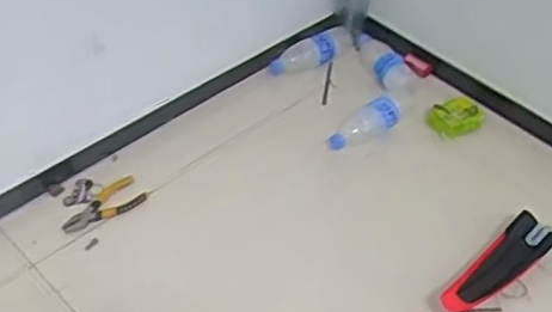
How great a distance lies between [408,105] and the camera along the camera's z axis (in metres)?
1.440

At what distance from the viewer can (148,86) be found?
140.0 centimetres

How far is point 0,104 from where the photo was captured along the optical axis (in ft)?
3.780

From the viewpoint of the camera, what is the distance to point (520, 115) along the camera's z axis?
1344 mm

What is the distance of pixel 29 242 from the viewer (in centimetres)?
122.4

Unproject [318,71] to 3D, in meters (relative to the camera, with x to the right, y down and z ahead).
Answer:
(0.090, -0.180, 1.536)

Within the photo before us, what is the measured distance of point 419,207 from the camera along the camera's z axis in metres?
1.442

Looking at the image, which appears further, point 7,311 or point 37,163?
point 37,163

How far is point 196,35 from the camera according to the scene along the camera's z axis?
143.1 cm

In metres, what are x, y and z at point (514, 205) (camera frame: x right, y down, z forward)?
(0.439, 0.090, 1.342)

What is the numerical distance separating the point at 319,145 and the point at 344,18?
30.1 cm

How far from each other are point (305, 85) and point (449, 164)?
0.341 metres

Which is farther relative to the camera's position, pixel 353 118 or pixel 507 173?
pixel 353 118

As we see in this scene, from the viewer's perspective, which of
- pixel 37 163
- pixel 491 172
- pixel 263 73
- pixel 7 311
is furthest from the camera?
pixel 263 73

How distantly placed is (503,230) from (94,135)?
0.751 meters

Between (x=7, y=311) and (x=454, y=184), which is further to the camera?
(x=454, y=184)

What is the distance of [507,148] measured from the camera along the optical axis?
135.5 centimetres

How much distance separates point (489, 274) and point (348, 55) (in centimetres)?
57.4

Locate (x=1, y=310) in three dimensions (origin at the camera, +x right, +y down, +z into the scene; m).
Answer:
(-0.399, 0.224, 1.054)

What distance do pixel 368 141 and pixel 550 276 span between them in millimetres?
415

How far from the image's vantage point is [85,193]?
1296 millimetres

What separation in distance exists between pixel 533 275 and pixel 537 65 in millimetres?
552

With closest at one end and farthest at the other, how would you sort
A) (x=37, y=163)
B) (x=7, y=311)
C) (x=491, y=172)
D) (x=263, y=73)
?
(x=7, y=311)
(x=37, y=163)
(x=491, y=172)
(x=263, y=73)
